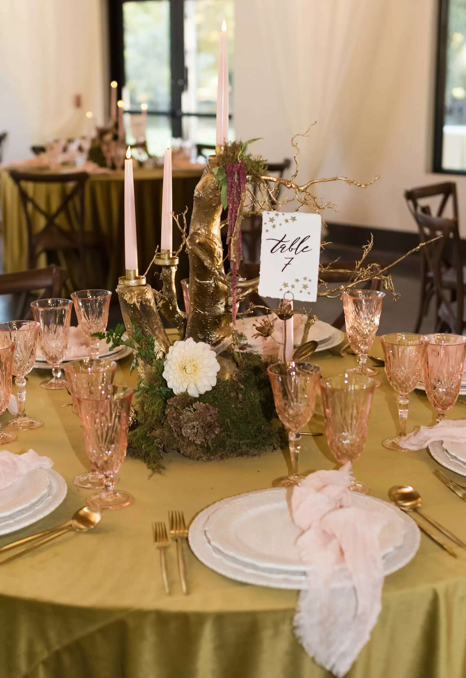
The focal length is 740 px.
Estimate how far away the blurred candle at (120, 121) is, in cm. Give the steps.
Edges: (120, 99), (121, 141)
Physical size: about 31.2 cm
Size in pixels = sqrt((121 - 120)^2 + (141 - 99)^2) = 42 px
Depth = focal length * physical size / size in pixels = 740 * 31.2 / 42 = 549.7 cm
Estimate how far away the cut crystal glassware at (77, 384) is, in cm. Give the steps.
Edges: (90, 358), (84, 487)
Physical size: about 19.9 cm
Size in pixels = sqrt((90 - 84)^2 + (487 - 358)^2) = 129 px
Depth = focal length * physical size / size in pixels = 740 * 19.9 / 129 = 114.2 cm
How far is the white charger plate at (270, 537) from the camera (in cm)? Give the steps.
Edges: (188, 537), (420, 537)
Physical size: about 27.3 cm
Size in pixels = 420 - 188 = 232 px
Depth = focal length * physical size / size in pixels = 740 * 27.3 / 232 = 87.1 cm
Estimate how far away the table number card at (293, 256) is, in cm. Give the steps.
Edges: (289, 212), (289, 298)
Physical size: about 13.6 cm
Size in pixels = 298 - 212 = 86 px
Depth = focal length * physical size / size in pixels = 740 * 13.6 / 86 = 117.0 cm
